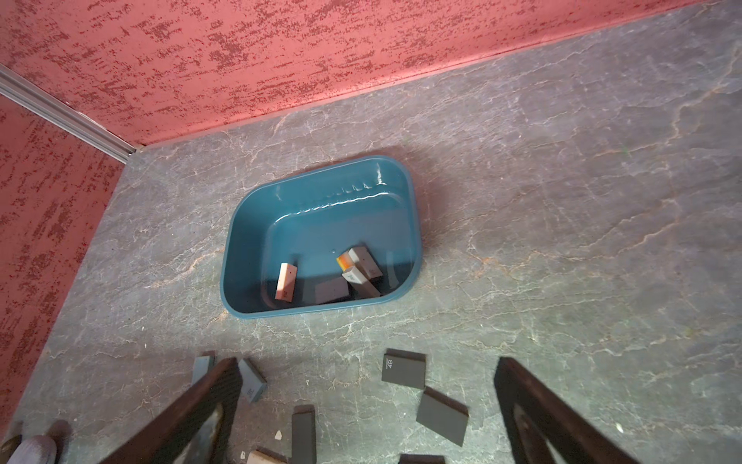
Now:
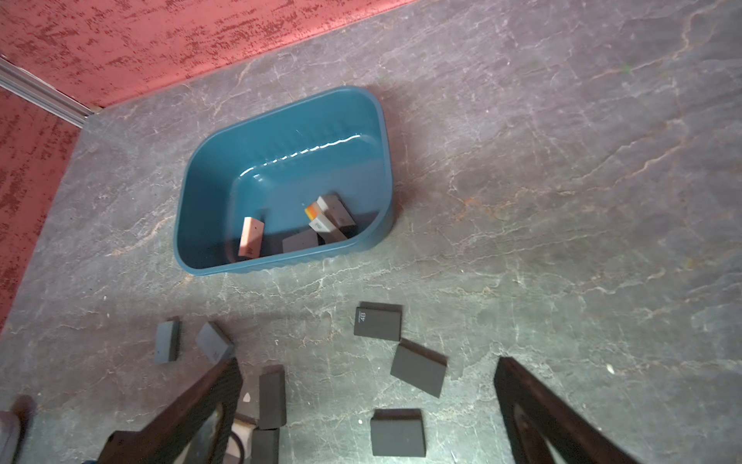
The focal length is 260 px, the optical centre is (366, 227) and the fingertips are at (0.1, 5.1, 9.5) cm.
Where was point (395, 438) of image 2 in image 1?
out of view
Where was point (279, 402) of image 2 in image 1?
[310, 442]
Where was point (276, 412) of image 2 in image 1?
[307, 452]
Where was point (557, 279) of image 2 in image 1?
[569, 339]
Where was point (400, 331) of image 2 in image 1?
[424, 379]
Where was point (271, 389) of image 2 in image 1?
[302, 429]
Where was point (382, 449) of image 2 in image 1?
out of view
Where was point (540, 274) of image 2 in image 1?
[553, 333]
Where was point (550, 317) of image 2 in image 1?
[563, 375]
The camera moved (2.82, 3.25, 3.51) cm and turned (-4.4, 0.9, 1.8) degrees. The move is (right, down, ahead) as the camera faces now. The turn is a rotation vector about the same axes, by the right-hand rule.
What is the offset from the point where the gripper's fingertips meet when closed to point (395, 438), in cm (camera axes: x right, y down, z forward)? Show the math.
Same point in image 1: out of view, so can't triangulate
Depth by eye ~ 21.6 cm
Right of the camera ~ 2.4 cm
Down from the camera ~ 16.4 cm
From the fingertips = (right, down, depth) - fingertips = (2.4, 16.4, 21.6) - (0.1, 5.1, 9.5) = (2.3, 11.3, 12.1) cm
Between the fingers? no
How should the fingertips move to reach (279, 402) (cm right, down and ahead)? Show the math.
Same point in image 1: (310, 442)
Lens distortion: small
Corrected for the turn = (310, 442) rotated by (4.4, -0.9, -1.8) degrees = (315, 413)
Parallax in x = 315 - 279 = 36 px
Pixels from centre = 315 - 366 = -51 px
Depth = (focal length * move right - pixels from centre * move ahead) / parallax = (260 * 2.82 - (-51) * 3.51) / 36 = (733.2 - (-179.01)) / 36 = 912.21 / 36 = 25.3 cm
Right of the camera ~ -8.5 cm
Down from the camera ~ 15.9 cm
From the fingertips = (right, down, depth) - fingertips = (-8.5, 15.9, 25.3) - (0.1, 5.1, 9.5) = (-8.6, 10.8, 15.8) cm
Between the fingers? no
